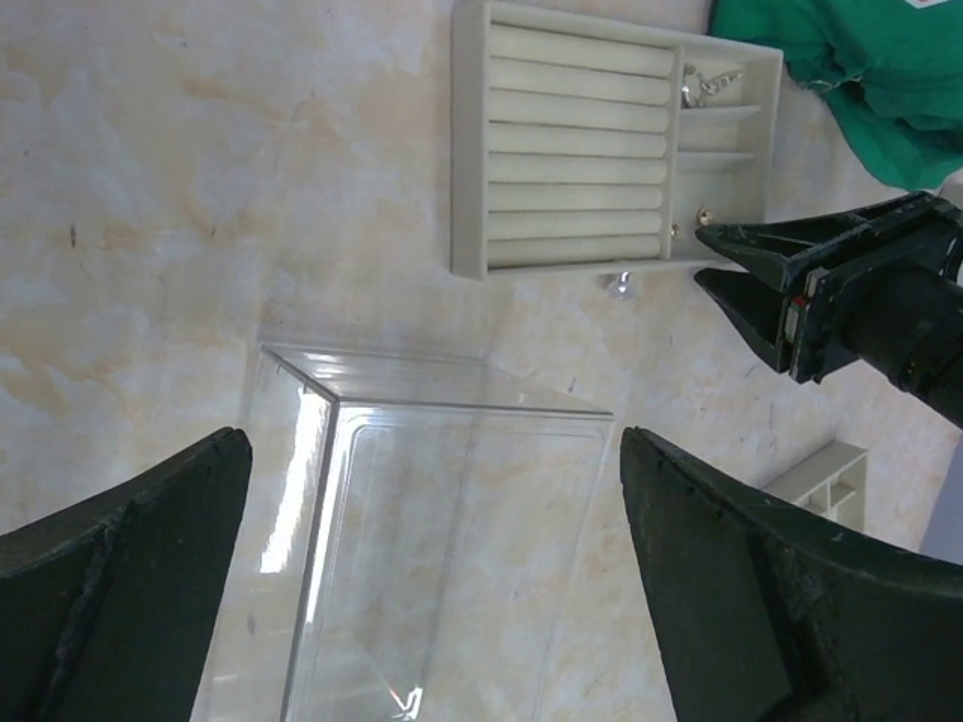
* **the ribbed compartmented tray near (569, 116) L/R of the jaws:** right
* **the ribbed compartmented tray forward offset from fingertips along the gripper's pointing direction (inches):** 9.8
